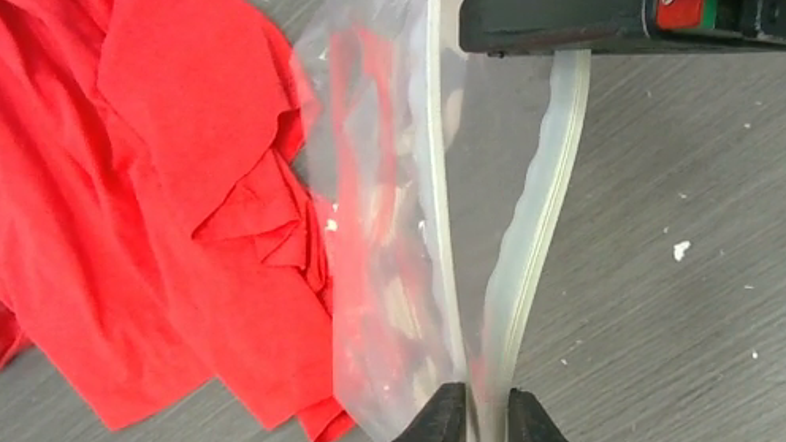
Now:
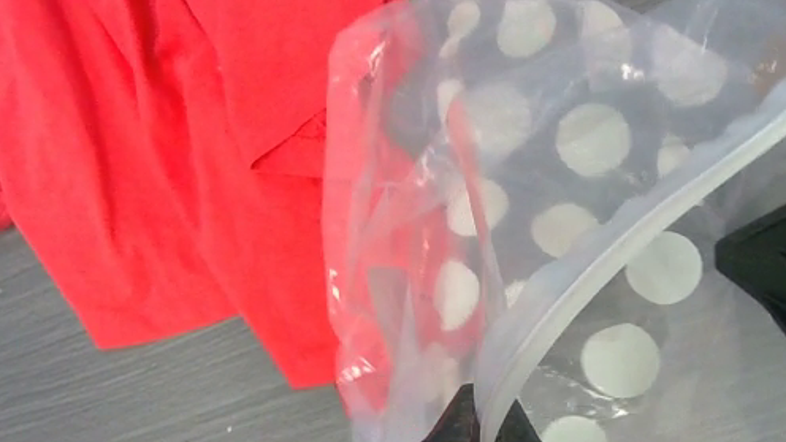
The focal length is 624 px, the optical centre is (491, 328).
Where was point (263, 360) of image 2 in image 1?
[242, 411]
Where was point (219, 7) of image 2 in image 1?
[146, 114]
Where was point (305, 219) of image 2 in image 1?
[246, 274]
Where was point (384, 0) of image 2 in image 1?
[280, 74]
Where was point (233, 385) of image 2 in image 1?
[222, 440]
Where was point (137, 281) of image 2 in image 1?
[130, 363]
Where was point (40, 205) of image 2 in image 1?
[43, 313]
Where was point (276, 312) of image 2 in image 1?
[239, 363]
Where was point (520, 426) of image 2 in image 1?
on the gripper
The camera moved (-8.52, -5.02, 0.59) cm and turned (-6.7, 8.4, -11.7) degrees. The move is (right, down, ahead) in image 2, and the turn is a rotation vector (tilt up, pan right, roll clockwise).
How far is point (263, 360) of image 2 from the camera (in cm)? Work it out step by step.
Match in image 1: (242, 411)
Lens distortion: small
With the camera's turn undone = (242, 411) rotated by (6.7, -8.4, 11.7) degrees = (125, 276)
Disparity in x = 125 - 263 = -138 px
Pixels from centre = 125 - 491 = -366 px
Depth = (focal length * move right - pixels from centre * move ahead) / disparity = (624 * (-8.52) - (-366) * 0.59) / (-138) = (-5316.48 - (-215.94)) / (-138) = -5100.54 / (-138) = 37.0 cm
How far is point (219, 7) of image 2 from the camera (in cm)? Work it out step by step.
Match in image 1: (146, 114)
Lens distortion: small
With the camera's turn undone = (146, 114) rotated by (6.7, -8.4, 11.7) degrees = (59, -85)
Disparity in x = 59 - 219 = -160 px
Pixels from centre = 59 - 491 = -432 px
Depth = (focal length * move right - pixels from centre * move ahead) / disparity = (624 * (-8.52) - (-432) * 0.59) / (-160) = (-5316.48 - (-254.88)) / (-160) = -5061.6 / (-160) = 31.6 cm
